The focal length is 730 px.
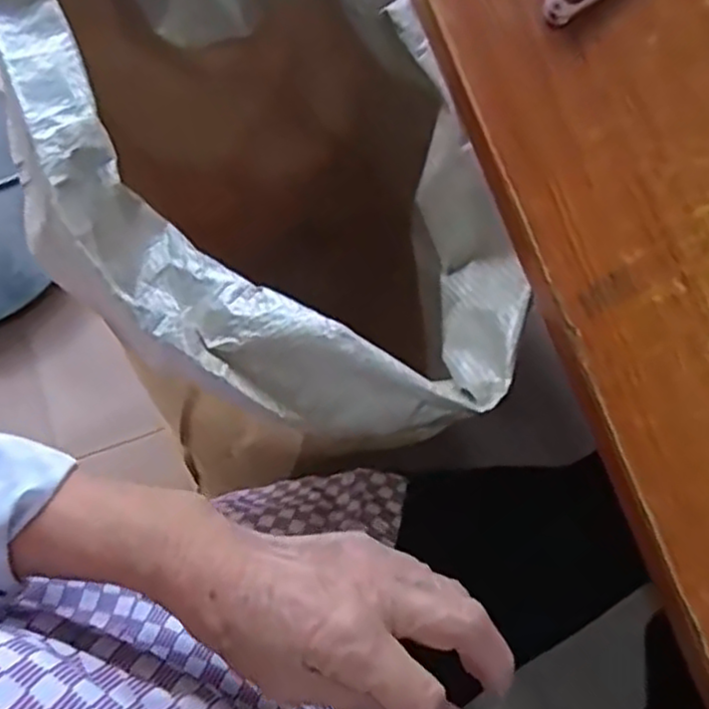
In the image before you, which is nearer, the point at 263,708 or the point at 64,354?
the point at 263,708

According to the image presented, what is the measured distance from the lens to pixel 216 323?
1.404 feet

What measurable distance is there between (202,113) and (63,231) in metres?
0.32

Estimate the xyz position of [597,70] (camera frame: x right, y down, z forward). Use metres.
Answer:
(0.139, -0.162, 0.418)

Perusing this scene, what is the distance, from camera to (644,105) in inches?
16.24

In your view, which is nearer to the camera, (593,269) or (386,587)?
(386,587)

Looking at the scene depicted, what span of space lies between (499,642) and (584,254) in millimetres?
208

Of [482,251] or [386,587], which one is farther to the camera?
[482,251]

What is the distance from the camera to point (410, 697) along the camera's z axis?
0.28 metres

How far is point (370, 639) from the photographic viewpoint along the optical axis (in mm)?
284

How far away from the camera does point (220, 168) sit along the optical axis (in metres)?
0.79

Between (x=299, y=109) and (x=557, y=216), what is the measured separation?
1.421 feet

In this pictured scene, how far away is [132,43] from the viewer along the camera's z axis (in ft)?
2.07

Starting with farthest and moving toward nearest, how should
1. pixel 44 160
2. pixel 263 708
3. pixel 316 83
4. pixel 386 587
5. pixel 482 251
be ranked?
pixel 316 83 → pixel 482 251 → pixel 44 160 → pixel 263 708 → pixel 386 587

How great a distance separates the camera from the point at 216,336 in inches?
16.82

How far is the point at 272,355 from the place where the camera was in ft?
1.39

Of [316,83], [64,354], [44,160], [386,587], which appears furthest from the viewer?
[64,354]

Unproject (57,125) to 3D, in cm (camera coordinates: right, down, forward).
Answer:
(-16.6, -12.8, 41.3)

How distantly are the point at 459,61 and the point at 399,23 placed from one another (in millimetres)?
63

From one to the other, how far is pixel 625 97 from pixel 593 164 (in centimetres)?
4.5

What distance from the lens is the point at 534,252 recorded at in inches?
15.62

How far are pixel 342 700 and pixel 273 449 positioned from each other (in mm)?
285

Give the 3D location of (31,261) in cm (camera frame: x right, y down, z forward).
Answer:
(-42.8, -12.3, 97.4)
